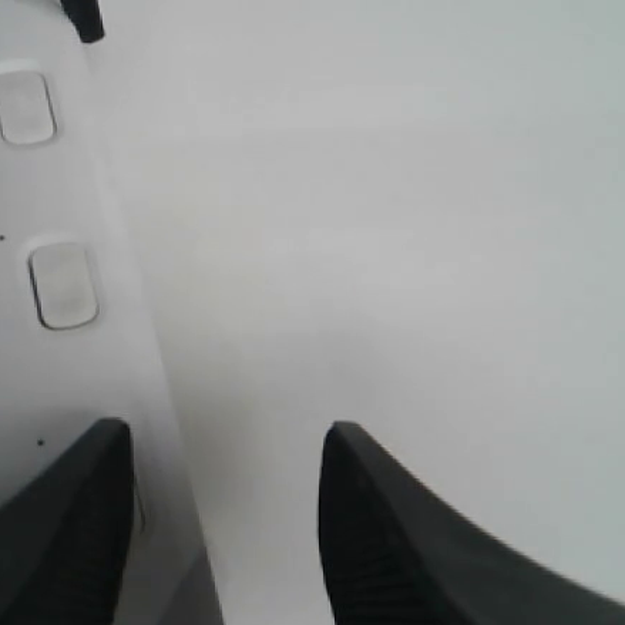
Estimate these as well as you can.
Question: What would you say the width of the switch located at column 59, row 266 is (centimeters)? Round it. Don't use digits.
Answer: one centimetre

Question: What's the physical length of the switch located at column 59, row 266 (centimeters)? Round it. Don't use digits.
Answer: two centimetres

Question: Compute the depth of the switch located at column 59, row 266 in camera coordinates. (Unit: centimeters) Round it. Don't use digits.
Answer: fourteen centimetres

